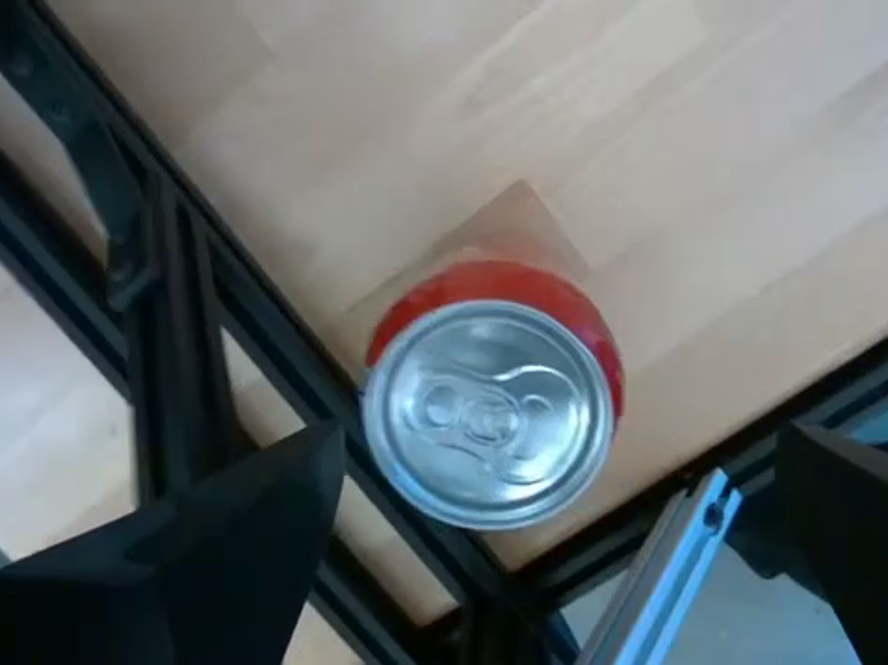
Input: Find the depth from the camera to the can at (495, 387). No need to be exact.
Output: 5 in
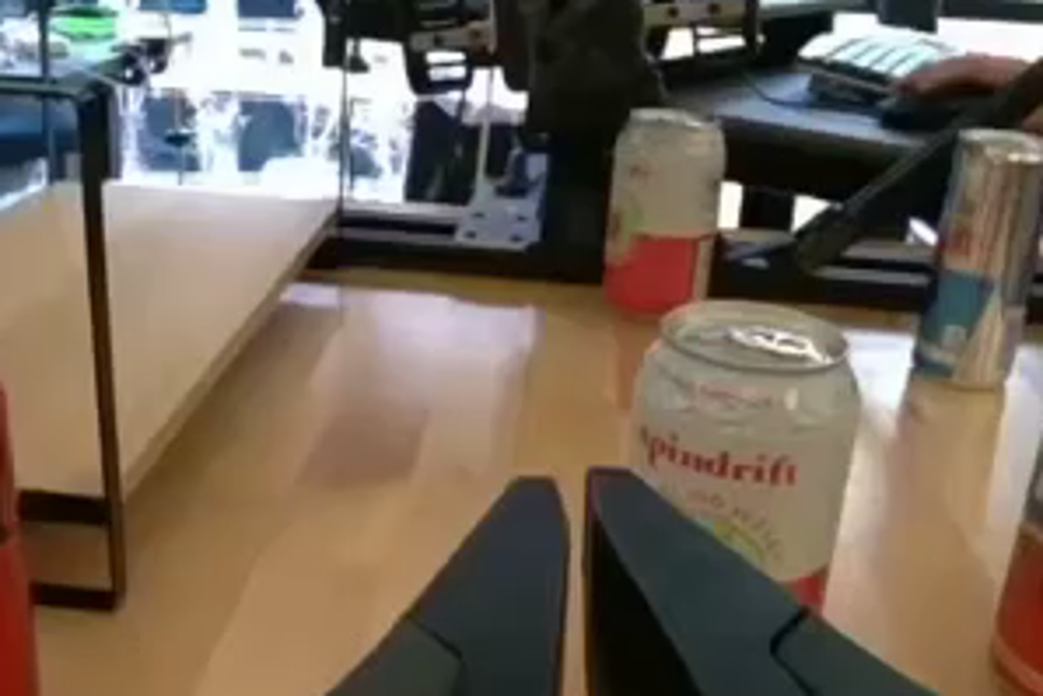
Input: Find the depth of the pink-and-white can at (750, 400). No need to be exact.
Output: 12 in
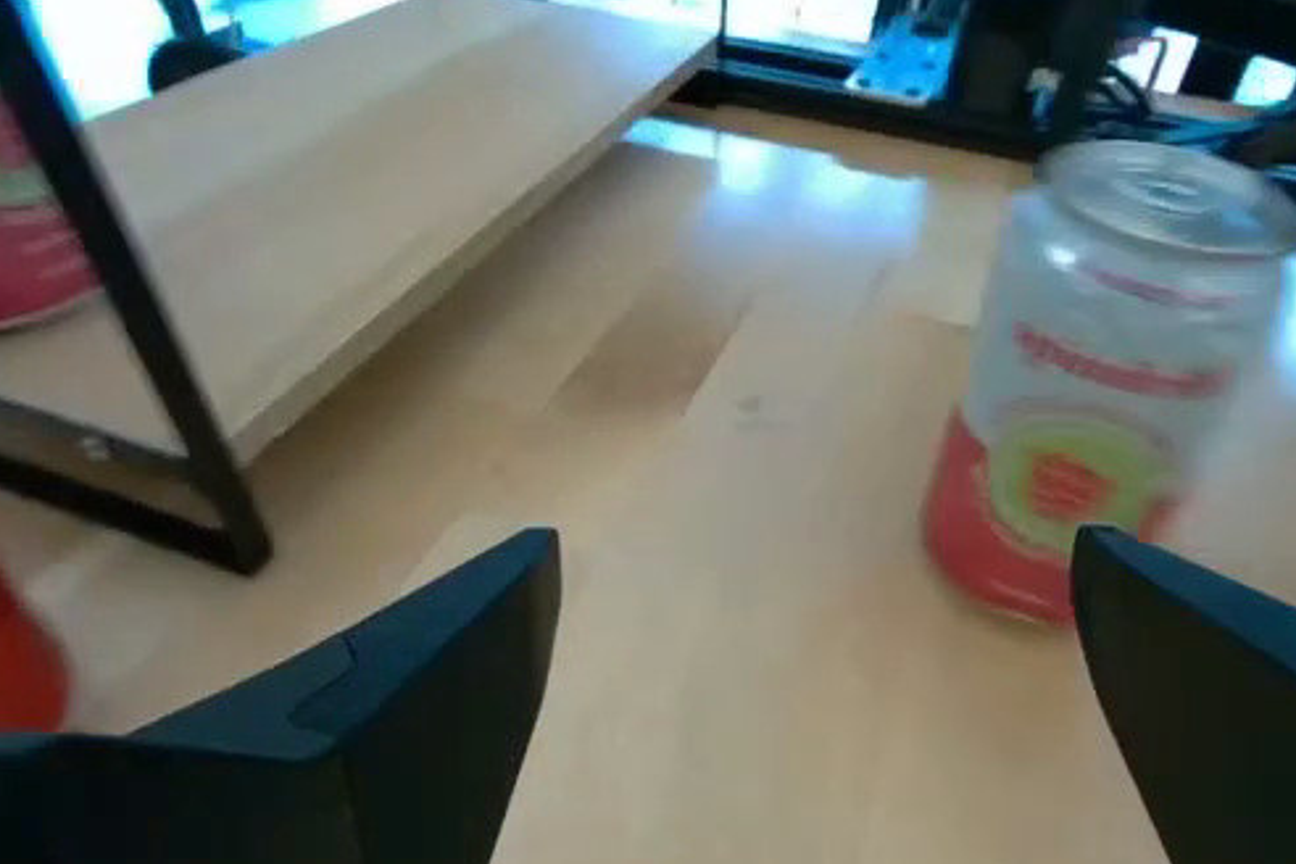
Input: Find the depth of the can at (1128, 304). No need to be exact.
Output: 7 in
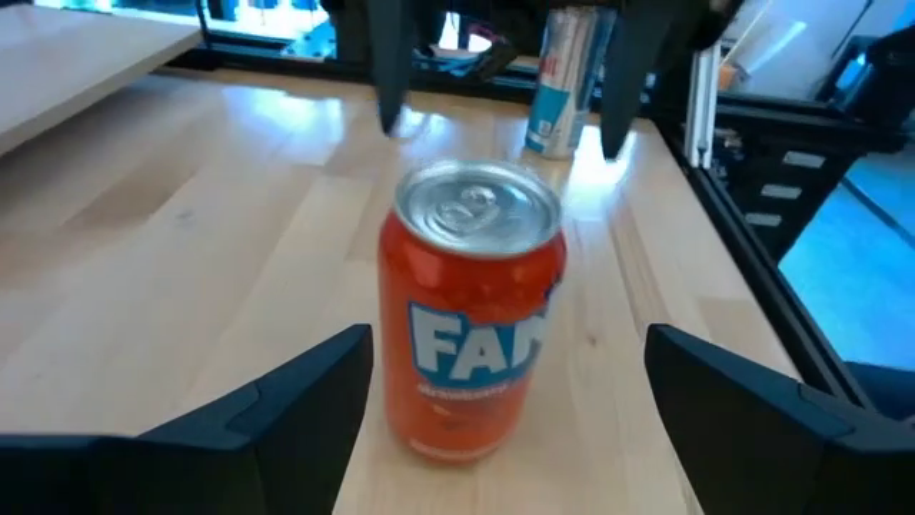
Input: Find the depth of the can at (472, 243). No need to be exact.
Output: 5 in
